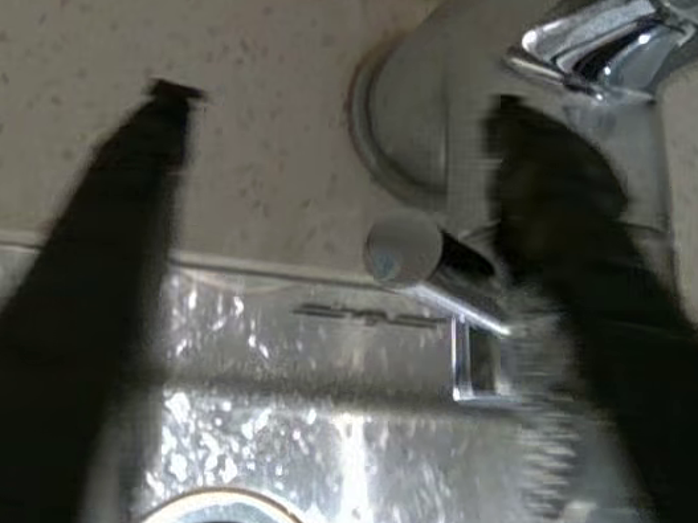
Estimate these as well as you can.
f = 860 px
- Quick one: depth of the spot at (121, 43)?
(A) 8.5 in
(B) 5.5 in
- (A)
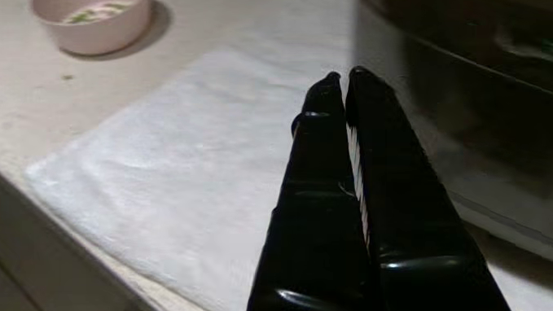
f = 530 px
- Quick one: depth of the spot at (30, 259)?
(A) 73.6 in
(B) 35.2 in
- (B)
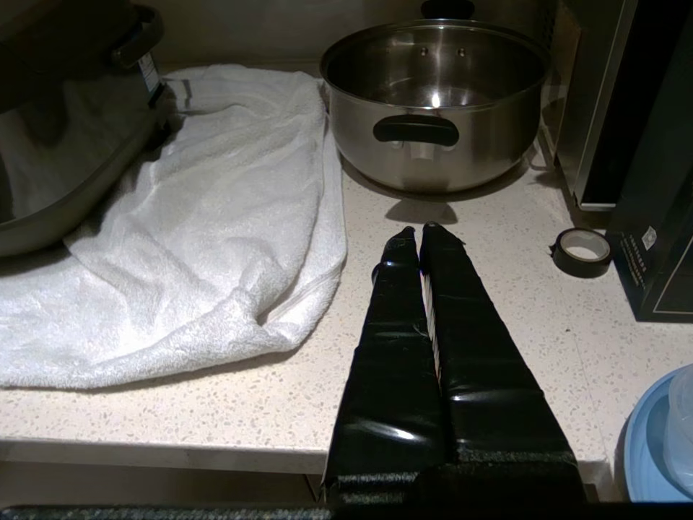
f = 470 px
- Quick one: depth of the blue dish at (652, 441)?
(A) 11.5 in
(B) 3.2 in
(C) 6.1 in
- (A)
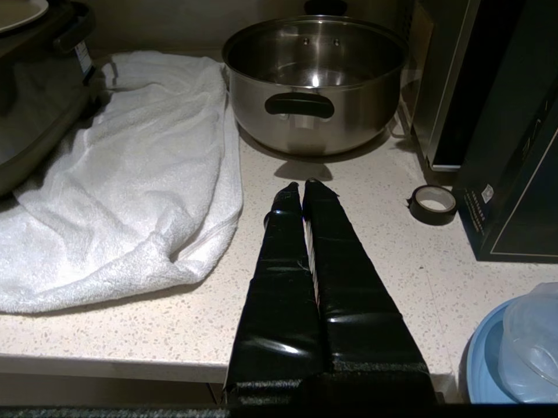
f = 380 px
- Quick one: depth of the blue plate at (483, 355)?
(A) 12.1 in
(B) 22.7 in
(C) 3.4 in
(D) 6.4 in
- (A)
